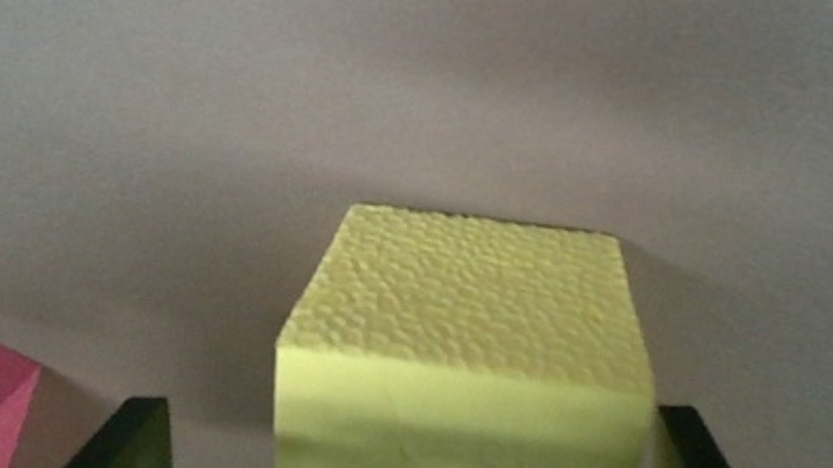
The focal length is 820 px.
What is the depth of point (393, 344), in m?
0.132
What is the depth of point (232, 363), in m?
0.198
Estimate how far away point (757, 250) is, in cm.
18.1
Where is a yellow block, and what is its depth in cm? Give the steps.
Position in the image: (465, 371)
Opposite edges: (277, 419), (645, 431)
Span in pixels = sqrt((645 - 277)^2 + (431 - 419)^2) = 368 px
Physical span ≈ 5.8 cm
Distance = focal length * physical span / span in pixels = 820 * 5.8 / 368 = 12.9 cm
